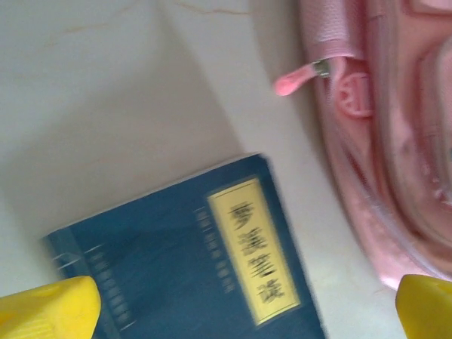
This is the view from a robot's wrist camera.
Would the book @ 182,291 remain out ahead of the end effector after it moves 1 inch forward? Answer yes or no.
yes

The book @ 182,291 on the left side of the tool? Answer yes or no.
yes

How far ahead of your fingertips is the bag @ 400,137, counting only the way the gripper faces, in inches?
5.5 inches

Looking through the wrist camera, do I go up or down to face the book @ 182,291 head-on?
down

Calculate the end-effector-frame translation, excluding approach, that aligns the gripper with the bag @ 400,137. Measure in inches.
right by 4.5 inches; up by 0.3 inches

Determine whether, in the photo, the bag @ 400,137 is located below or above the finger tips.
above

